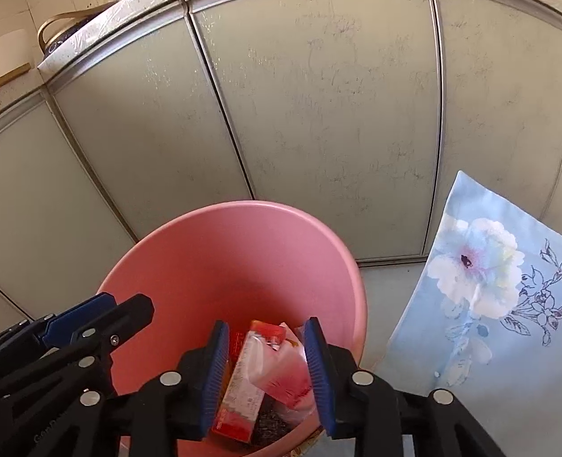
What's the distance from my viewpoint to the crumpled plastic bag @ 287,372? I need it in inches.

10.1 inches.

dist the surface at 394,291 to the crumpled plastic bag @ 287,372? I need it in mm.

476 millimetres.

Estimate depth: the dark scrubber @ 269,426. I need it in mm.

233 millimetres.

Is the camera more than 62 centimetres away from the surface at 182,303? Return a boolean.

False

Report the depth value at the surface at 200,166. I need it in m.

0.549 metres.

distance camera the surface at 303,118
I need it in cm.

46.7 centimetres.

